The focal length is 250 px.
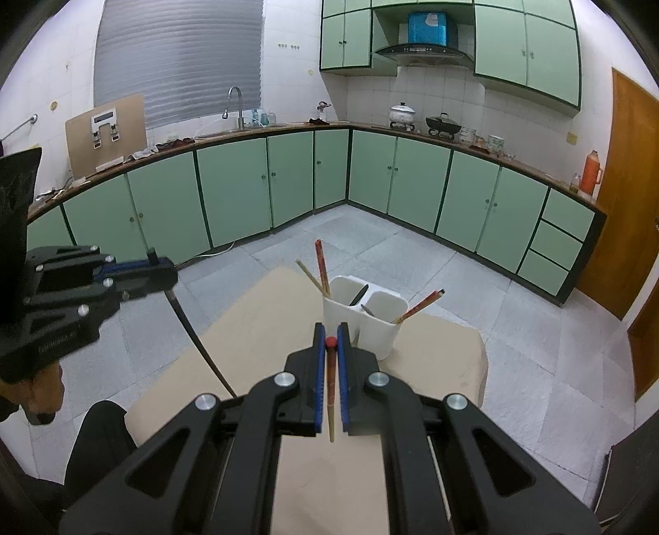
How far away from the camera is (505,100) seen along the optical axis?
52.95 inches

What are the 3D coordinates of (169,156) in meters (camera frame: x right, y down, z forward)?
(-0.913, -0.640, 1.112)

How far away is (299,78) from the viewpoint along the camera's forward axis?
1.923 meters

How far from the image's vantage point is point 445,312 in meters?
1.291

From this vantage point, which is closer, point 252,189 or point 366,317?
point 366,317

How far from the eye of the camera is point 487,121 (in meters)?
1.559

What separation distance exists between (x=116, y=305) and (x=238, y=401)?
0.110 metres

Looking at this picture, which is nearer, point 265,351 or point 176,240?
point 265,351

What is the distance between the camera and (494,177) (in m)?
1.350

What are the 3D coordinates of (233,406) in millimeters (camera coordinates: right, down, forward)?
(-33, 47, 72)

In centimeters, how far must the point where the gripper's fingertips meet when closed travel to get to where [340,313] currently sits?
32.1

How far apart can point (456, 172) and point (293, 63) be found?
177.8cm

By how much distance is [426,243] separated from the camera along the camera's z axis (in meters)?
1.889

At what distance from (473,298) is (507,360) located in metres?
0.478

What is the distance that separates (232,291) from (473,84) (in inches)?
97.16

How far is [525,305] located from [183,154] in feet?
7.693

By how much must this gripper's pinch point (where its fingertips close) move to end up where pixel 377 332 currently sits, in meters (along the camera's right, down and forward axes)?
(0.081, 0.072, 0.296)

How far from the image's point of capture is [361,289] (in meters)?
0.481

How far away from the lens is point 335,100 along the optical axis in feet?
7.632

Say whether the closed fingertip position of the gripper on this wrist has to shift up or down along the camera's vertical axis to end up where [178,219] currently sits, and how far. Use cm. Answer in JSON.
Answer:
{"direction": "up", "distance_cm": 34.7}

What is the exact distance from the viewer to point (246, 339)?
1.654 ft

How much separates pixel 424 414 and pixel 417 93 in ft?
8.557

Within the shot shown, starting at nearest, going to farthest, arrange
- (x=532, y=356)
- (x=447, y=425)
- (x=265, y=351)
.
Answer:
1. (x=447, y=425)
2. (x=265, y=351)
3. (x=532, y=356)

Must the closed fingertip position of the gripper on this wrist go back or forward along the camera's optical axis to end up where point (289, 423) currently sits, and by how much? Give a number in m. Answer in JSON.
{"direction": "back", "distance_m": 0.062}

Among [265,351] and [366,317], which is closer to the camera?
[366,317]

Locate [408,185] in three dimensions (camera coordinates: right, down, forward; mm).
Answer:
(623, -672, 1881)

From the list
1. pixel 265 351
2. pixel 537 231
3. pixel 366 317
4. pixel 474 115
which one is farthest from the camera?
pixel 474 115
